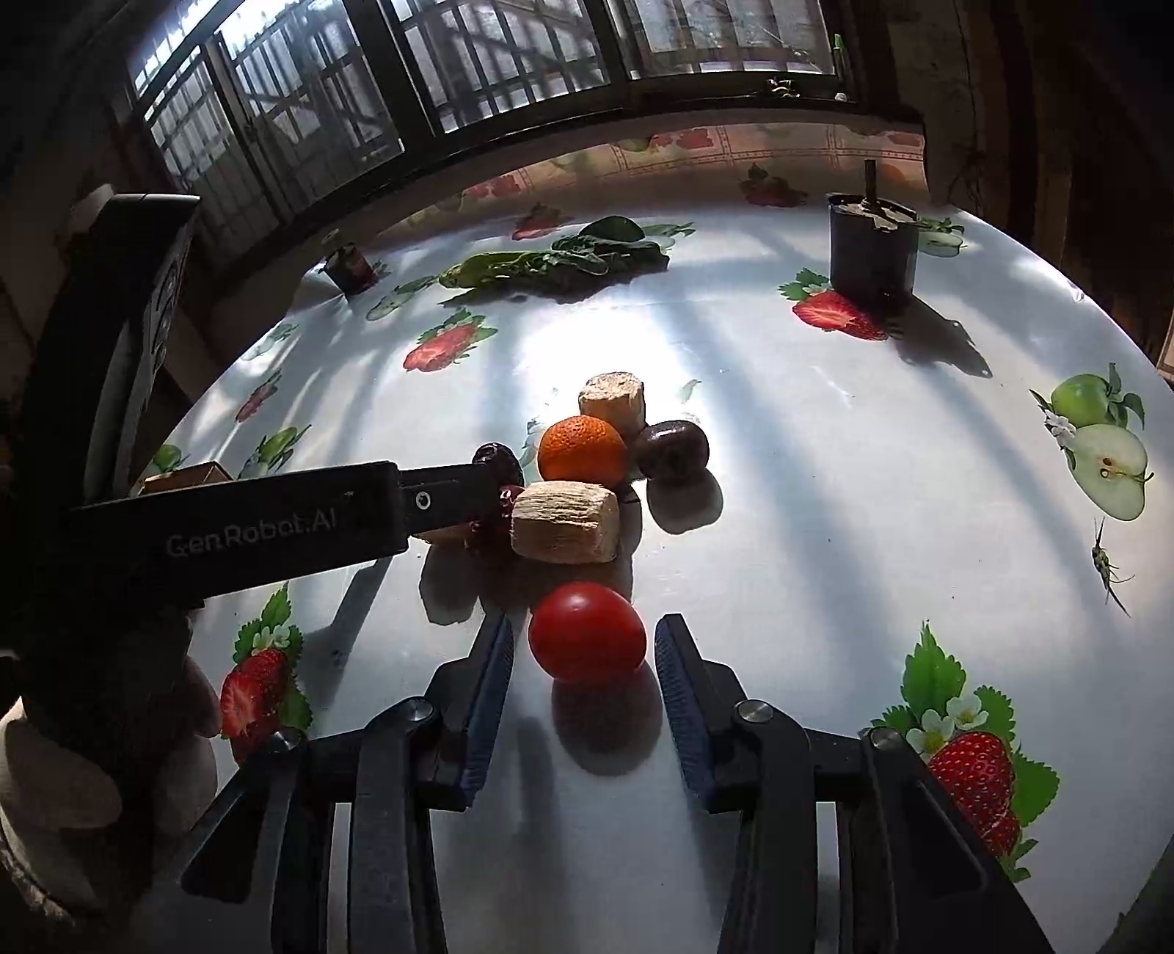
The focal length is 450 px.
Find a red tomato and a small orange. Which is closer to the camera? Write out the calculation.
Red tomato: pixel (585, 630), depth ≈ 11.0 cm
Small orange: pixel (585, 448), depth ≈ 15.6 cm
Depths: 11.0 < 15.6
Closer to the camera: red tomato
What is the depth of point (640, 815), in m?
0.099
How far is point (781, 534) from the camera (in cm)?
14.1
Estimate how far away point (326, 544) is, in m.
0.079
